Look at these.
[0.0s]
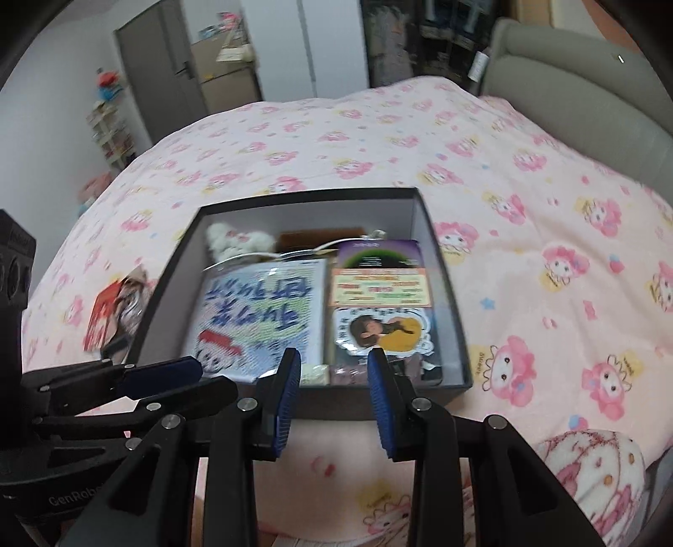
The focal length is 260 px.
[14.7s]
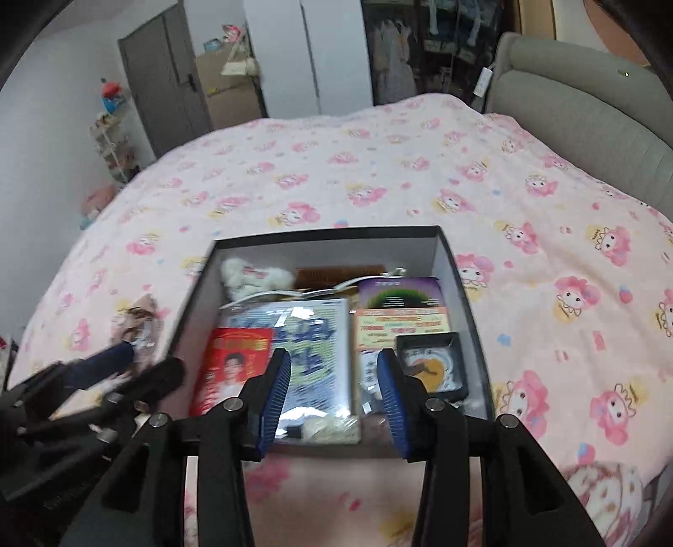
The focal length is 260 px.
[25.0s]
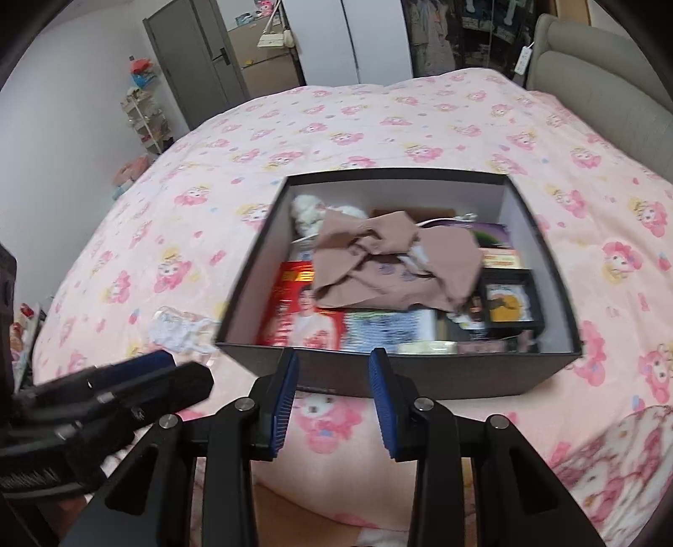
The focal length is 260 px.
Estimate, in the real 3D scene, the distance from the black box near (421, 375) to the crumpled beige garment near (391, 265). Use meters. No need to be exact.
0.14
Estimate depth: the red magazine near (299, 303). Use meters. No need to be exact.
0.28
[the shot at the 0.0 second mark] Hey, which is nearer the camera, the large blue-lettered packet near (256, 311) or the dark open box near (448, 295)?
dark open box
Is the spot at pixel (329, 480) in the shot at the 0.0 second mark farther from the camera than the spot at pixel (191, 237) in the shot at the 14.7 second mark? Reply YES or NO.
NO.
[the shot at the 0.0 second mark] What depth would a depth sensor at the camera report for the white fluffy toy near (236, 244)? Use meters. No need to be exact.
0.33
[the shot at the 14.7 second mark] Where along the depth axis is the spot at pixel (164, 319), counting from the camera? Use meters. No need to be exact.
0.37
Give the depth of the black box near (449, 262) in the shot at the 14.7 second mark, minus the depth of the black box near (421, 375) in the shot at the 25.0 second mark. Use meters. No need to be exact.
0.09
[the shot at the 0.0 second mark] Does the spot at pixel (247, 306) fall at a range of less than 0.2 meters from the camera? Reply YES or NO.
NO.
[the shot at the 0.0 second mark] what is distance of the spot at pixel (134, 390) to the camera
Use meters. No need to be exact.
0.11
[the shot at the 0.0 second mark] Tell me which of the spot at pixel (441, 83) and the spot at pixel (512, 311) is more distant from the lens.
spot at pixel (441, 83)
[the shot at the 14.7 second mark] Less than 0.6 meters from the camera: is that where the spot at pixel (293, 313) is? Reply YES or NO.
YES.
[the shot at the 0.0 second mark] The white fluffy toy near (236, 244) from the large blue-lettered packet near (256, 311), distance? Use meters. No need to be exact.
0.11
